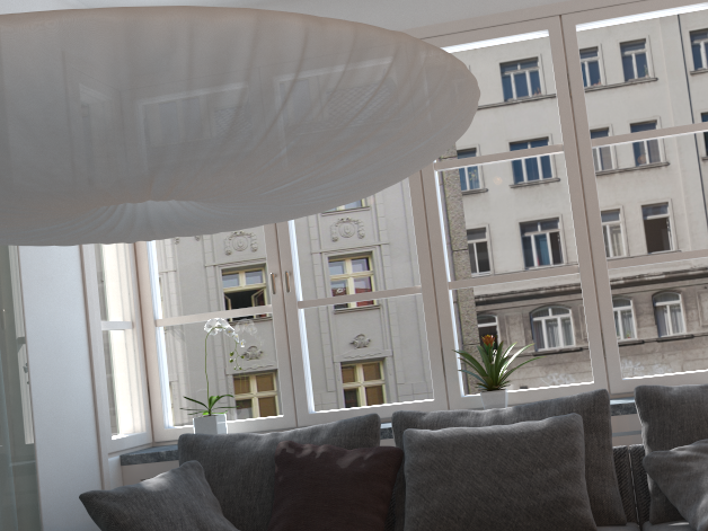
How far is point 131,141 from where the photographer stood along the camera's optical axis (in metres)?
1.62

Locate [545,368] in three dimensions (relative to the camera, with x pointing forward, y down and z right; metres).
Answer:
(58.48, 6.08, 11.33)

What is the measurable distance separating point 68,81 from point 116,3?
127 inches

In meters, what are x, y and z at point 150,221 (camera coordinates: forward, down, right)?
(2.30, -0.10, -0.46)

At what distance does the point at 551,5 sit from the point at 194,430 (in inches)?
94.3

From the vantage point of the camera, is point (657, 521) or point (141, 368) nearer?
point (657, 521)

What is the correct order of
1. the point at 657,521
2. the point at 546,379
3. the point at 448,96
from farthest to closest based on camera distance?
the point at 546,379 → the point at 657,521 → the point at 448,96

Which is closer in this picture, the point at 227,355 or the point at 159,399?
the point at 159,399

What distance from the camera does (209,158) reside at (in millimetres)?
1720

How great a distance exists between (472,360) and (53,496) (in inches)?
66.4

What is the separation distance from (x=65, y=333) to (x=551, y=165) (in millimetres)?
56858

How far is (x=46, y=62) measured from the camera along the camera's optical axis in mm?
1463

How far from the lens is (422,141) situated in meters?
1.99

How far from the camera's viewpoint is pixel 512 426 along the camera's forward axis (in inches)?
139

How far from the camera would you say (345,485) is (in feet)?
11.6

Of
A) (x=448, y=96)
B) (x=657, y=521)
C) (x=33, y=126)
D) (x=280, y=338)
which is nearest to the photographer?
(x=33, y=126)

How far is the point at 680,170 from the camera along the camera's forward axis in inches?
2187

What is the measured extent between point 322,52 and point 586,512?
2.22 metres

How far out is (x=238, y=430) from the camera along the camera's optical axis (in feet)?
14.8

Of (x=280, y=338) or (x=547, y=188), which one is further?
(x=547, y=188)

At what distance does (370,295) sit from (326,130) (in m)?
2.72

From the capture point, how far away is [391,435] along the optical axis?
4.03 m

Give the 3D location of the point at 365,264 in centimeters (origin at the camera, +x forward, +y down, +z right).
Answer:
(6225, -7, 76)
